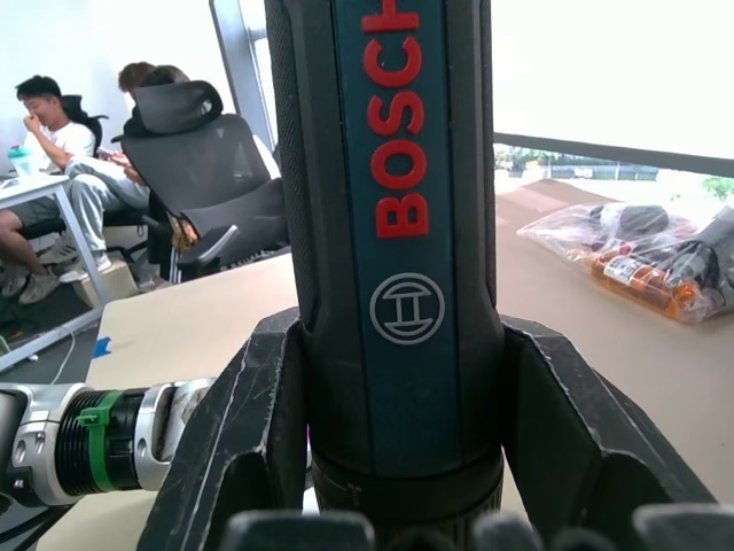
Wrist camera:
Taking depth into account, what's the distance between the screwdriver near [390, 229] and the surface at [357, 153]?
12 millimeters
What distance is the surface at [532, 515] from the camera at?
73 millimeters
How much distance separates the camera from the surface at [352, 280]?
69 millimeters
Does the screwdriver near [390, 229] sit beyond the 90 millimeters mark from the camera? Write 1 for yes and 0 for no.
0
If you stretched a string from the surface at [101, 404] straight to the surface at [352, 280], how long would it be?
254 millimeters
